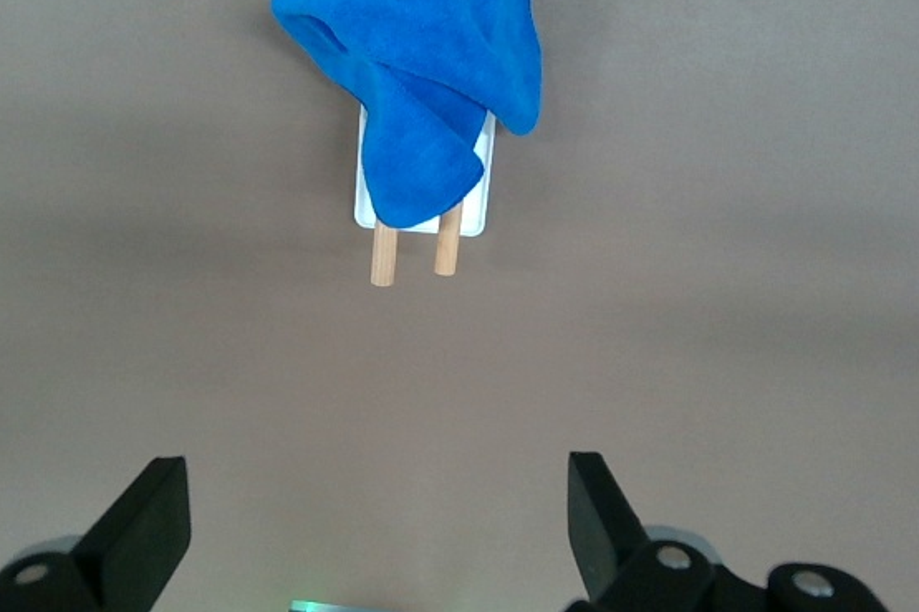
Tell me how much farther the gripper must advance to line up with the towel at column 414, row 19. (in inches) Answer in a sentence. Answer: In the gripper's forward direction, the gap from the tips to the towel at column 414, row 19 measures 7.8 in.
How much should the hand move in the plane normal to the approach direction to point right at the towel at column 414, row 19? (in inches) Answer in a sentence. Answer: The sideways and vertical offset from the gripper's axis to the towel at column 414, row 19 is 0.2 in right and 6.2 in up.
